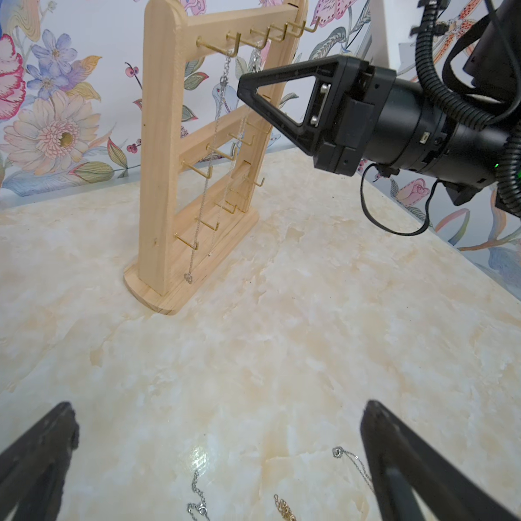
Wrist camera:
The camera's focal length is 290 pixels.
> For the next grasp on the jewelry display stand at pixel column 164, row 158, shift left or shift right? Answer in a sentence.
The answer is left.
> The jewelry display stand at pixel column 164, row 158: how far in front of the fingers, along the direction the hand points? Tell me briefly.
About 0.18 m.
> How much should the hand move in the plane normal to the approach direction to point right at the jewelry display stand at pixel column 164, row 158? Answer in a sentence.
You'd move 0.05 m left and 0.05 m up.
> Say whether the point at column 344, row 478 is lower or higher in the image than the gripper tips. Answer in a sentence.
The point at column 344, row 478 is lower in the image.
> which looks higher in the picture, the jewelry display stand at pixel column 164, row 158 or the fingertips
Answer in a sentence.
In the picture, the jewelry display stand at pixel column 164, row 158 appears higher than the fingertips.
